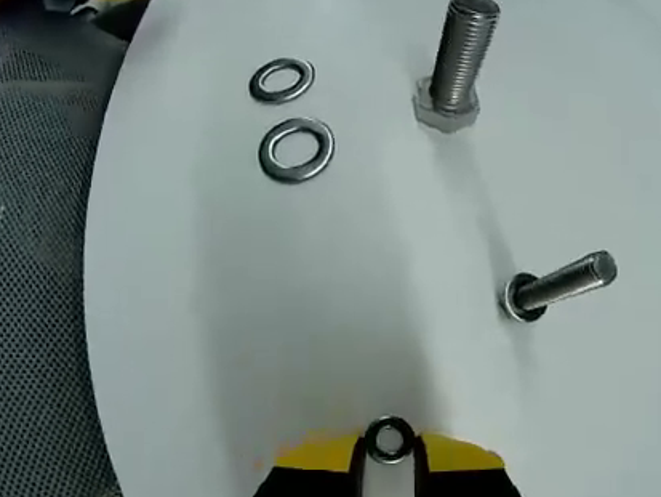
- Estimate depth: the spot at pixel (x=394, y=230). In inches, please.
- 5.4 inches
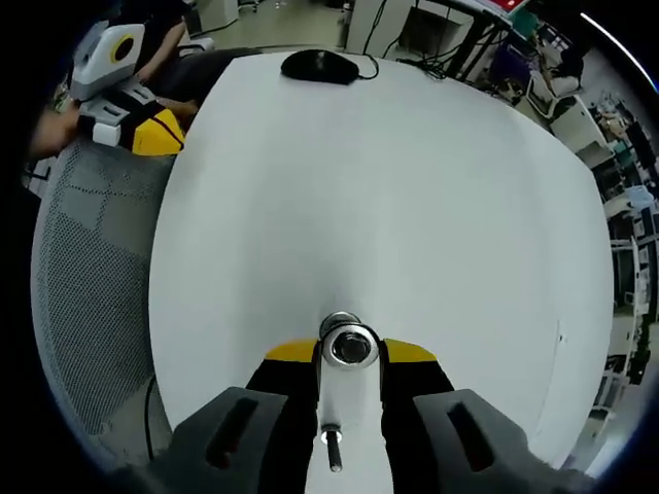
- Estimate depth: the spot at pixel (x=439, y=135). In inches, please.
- 9.7 inches
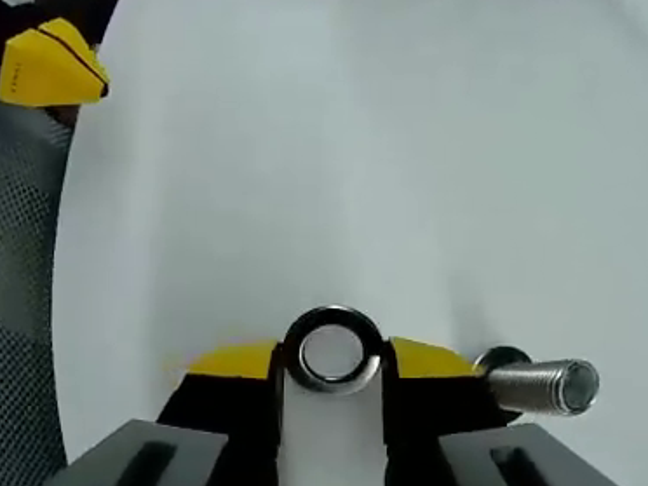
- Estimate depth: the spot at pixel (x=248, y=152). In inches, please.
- 7.5 inches
